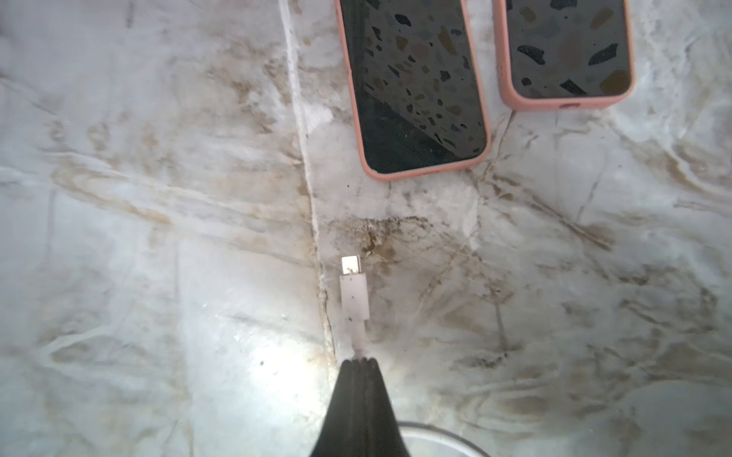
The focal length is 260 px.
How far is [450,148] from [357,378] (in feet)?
0.38

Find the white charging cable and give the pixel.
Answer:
(358, 336)

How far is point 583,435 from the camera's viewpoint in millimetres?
141

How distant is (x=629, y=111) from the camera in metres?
0.16

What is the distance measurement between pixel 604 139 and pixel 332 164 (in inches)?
6.47

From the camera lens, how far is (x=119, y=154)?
0.15 m

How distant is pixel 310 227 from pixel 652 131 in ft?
0.70

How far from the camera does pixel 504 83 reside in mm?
151

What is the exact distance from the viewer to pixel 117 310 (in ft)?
0.48

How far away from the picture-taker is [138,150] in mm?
153

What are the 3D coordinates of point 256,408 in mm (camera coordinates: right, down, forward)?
(-57, 93, 141)

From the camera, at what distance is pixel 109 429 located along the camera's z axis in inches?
5.51

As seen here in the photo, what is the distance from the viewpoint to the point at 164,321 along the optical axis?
14.5 centimetres

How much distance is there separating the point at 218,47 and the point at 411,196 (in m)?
0.15

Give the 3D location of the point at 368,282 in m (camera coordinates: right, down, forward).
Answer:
(0.004, 0.030, 0.146)

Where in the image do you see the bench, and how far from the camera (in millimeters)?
(158, 238), 149 millimeters
